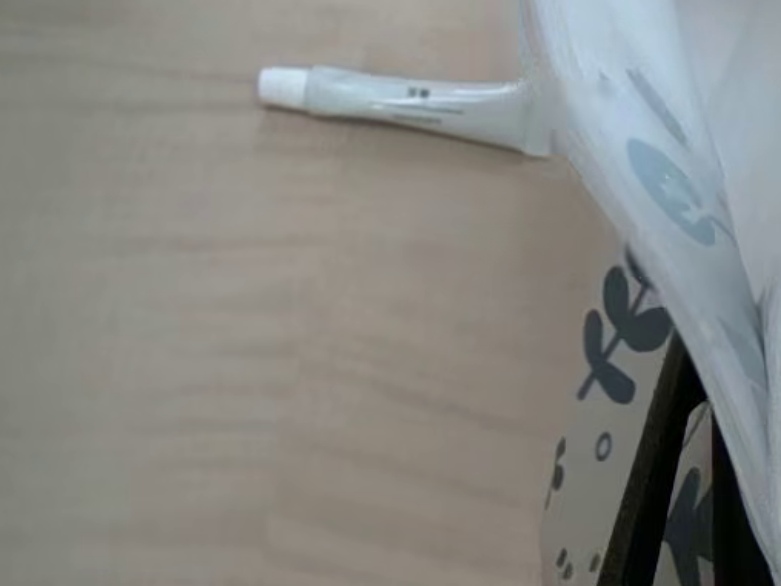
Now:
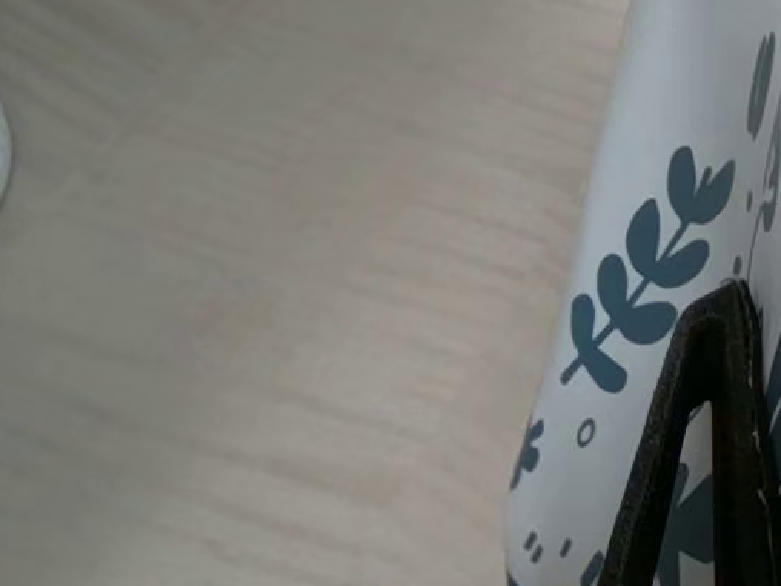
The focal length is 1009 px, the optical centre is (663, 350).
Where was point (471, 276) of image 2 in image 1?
out of view
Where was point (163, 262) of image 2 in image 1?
out of view
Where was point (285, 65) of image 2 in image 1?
out of view
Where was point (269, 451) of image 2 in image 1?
out of view
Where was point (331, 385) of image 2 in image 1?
out of view
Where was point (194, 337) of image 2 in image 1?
out of view
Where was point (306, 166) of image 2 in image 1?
out of view
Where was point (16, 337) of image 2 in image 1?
out of view
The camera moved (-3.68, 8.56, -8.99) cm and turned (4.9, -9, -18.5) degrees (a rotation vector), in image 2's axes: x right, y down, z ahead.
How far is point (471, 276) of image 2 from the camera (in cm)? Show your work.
Same point in image 1: out of view, so can't triangulate
Depth ≈ 30.0 cm
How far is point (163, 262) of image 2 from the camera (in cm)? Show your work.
Same point in image 1: out of view, so can't triangulate
Depth ≈ 28.6 cm
